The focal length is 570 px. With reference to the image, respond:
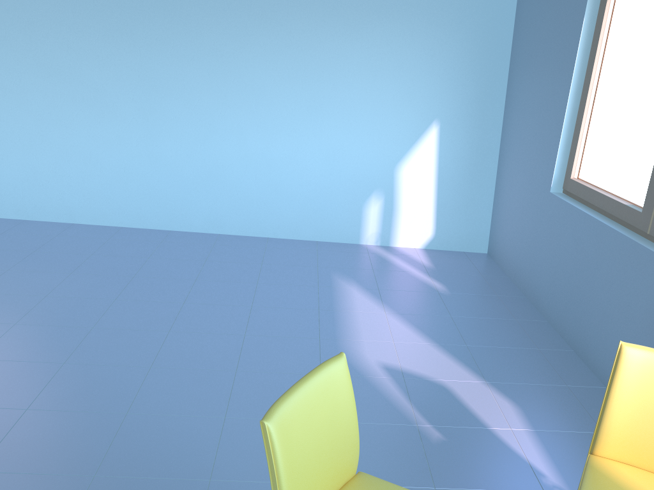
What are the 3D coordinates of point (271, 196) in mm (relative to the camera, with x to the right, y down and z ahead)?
(-429, -375, 4401)

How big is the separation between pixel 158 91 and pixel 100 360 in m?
2.30

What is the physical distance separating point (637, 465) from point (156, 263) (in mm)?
3042

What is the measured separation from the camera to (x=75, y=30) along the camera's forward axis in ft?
13.4

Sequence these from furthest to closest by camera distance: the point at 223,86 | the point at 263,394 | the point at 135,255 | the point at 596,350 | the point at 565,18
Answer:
the point at 223,86 → the point at 135,255 → the point at 565,18 → the point at 596,350 → the point at 263,394

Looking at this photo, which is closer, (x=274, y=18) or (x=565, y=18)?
(x=565, y=18)

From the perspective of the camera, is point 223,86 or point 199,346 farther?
point 223,86

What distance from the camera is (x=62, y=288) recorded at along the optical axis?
3.34m

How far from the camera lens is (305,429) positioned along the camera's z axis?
4.09 feet

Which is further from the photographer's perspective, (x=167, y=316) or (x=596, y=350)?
(x=167, y=316)

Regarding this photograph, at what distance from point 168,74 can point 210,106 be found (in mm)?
375

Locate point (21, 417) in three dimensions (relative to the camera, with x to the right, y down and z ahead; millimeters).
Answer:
(-1177, 665, 2181)

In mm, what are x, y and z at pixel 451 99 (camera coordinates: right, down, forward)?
(940, -1094, 4263)

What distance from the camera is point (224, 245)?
4.24 metres

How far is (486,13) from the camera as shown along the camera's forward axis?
4154mm

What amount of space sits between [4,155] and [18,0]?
1140 millimetres

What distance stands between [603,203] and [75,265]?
3.17 meters

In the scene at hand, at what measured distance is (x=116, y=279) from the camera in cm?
351

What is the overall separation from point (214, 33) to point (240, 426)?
2.98 m

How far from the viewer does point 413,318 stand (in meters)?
3.27

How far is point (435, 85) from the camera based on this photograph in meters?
4.24

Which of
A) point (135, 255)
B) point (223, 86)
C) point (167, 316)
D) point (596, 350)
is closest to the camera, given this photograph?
point (596, 350)

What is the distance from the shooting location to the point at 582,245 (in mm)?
2977
